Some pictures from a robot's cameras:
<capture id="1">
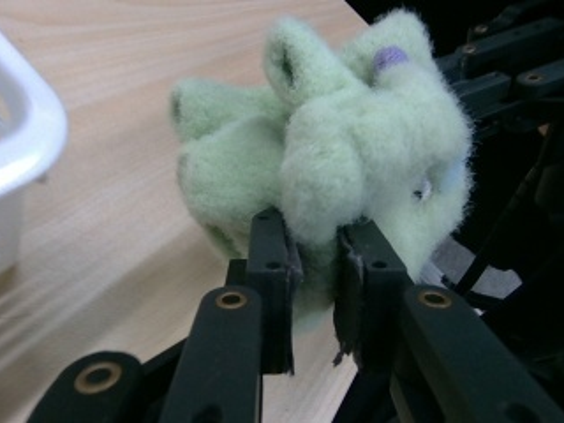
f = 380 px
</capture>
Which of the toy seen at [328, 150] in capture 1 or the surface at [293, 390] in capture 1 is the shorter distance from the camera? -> The toy seen at [328, 150] in capture 1.
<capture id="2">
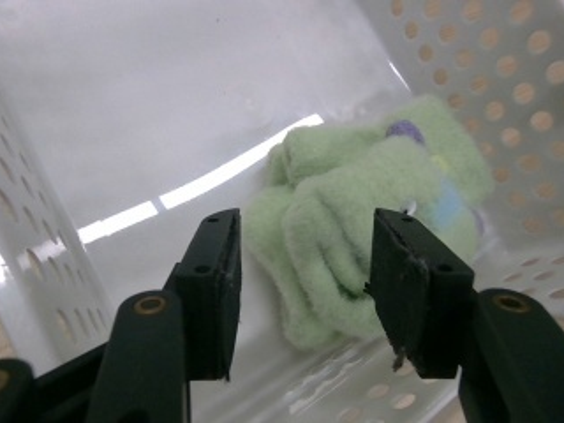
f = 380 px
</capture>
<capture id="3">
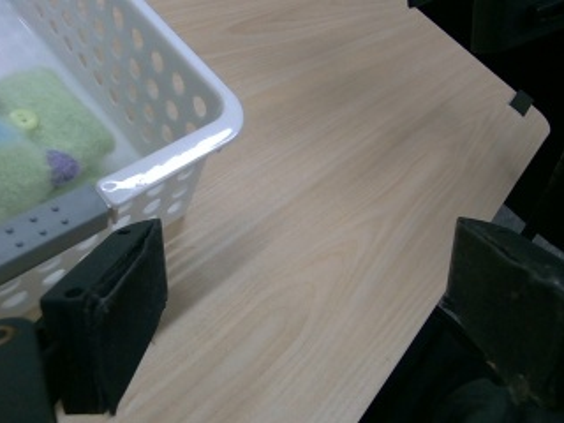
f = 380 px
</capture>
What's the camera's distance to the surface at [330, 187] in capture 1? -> About 8.0 centimeters.
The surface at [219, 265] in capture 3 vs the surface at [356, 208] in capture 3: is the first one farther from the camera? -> Nope.
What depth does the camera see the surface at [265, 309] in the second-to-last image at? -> About 16.8 centimeters.
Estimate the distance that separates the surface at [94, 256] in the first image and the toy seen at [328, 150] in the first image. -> About 11.9 centimeters.
